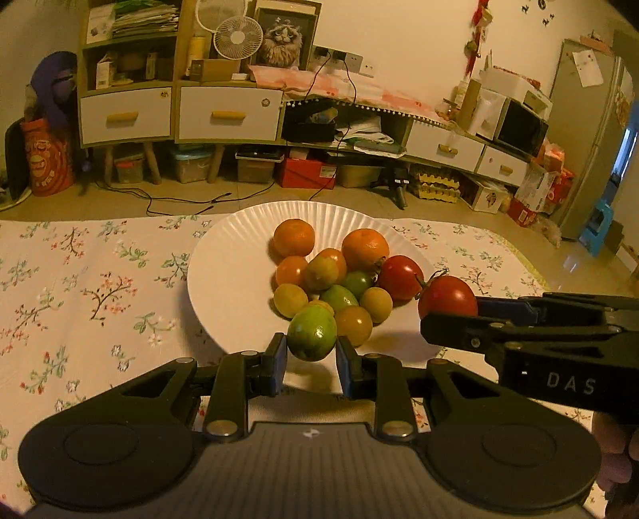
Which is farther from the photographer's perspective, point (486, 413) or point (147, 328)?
point (147, 328)

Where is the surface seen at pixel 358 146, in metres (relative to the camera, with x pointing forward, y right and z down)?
(1.080, 0.186, -0.496)

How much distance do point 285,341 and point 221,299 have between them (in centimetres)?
8.2

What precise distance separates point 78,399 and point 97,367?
1.18 inches

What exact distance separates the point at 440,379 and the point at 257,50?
1312 mm

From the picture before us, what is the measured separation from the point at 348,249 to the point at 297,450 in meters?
0.214

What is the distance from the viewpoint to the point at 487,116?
1.120 metres

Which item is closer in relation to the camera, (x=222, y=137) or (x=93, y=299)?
(x=93, y=299)

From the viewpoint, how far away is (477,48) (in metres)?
1.052

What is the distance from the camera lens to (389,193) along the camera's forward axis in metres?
1.311

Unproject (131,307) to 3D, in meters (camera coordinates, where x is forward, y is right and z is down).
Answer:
(0.212, -0.146, 0.028)

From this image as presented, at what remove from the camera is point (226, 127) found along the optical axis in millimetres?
936

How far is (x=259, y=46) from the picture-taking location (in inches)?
37.12

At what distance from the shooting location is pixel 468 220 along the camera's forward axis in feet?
4.309

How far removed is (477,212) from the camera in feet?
4.668

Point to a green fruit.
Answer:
(312, 337)

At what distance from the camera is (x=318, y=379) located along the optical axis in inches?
6.47

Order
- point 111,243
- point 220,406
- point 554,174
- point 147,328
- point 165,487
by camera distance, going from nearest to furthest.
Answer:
point 165,487 < point 220,406 < point 147,328 < point 111,243 < point 554,174
